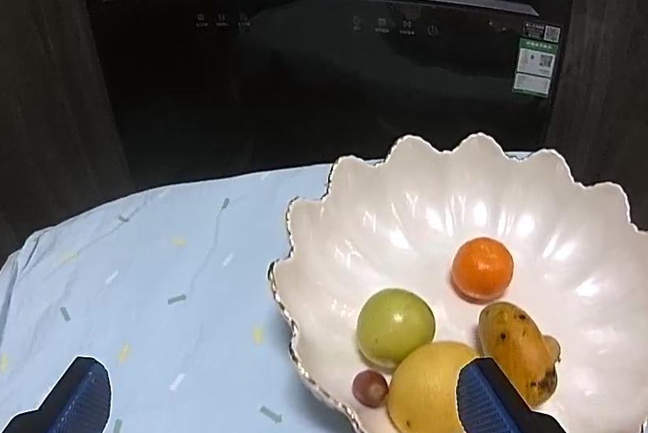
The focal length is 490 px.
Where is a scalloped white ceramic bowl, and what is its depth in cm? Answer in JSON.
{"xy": [392, 222], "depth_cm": 36.9}
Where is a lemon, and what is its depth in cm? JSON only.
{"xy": [419, 403], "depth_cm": 23.2}
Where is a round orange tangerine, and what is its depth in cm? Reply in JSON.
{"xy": [481, 265], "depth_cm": 31.5}
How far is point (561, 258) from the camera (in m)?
0.341
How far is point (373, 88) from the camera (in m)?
0.546
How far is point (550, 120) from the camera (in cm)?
49.5
